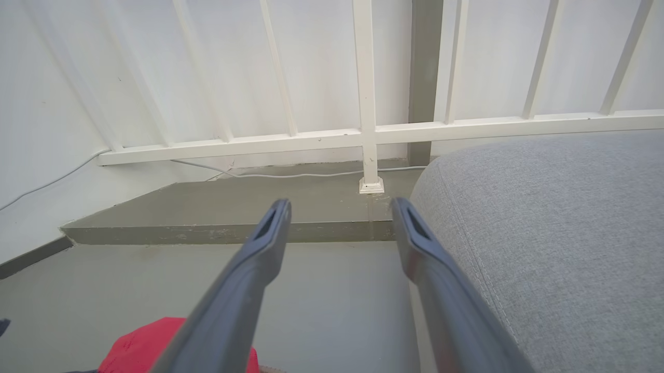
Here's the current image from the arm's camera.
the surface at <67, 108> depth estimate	0.691m
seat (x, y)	<559, 222>
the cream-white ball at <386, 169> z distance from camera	not in the image
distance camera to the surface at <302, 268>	0.644m
